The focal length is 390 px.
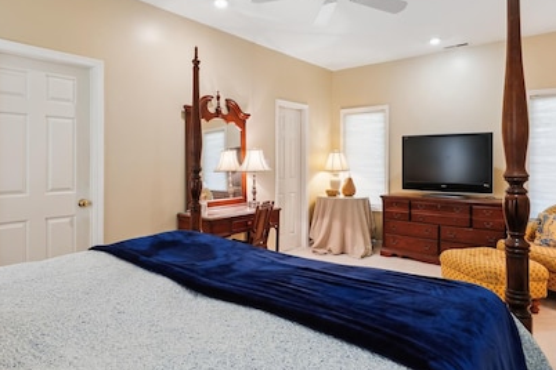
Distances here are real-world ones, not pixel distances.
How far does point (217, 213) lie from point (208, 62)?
1.59 m

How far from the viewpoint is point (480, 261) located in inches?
125

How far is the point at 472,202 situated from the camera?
4.33 meters

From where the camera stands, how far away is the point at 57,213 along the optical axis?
3.12m

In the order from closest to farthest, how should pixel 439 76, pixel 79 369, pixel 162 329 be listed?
pixel 79 369
pixel 162 329
pixel 439 76

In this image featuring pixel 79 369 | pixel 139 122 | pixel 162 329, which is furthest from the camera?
pixel 139 122

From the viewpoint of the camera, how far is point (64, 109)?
3.12 m

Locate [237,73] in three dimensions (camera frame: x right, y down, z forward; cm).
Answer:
(-46, -129, 440)

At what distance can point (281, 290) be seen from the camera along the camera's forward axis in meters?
1.49

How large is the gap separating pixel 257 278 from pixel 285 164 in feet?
11.9

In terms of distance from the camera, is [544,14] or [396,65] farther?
[396,65]

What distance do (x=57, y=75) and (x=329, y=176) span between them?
3916 millimetres

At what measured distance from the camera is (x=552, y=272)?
10.6ft

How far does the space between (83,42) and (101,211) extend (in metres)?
1.38

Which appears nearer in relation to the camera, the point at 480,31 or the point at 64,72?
the point at 64,72

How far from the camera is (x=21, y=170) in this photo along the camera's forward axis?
9.61 ft

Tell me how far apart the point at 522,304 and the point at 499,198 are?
321cm

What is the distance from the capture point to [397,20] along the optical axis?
3792mm

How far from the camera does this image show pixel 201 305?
1.47 meters

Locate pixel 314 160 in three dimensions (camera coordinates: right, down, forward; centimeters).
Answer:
(55, -37, 565)

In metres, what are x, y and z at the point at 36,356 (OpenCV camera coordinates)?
(-0.65, 0.46, 1.11)

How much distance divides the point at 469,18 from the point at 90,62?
355 centimetres

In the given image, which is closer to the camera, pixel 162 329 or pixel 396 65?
pixel 162 329
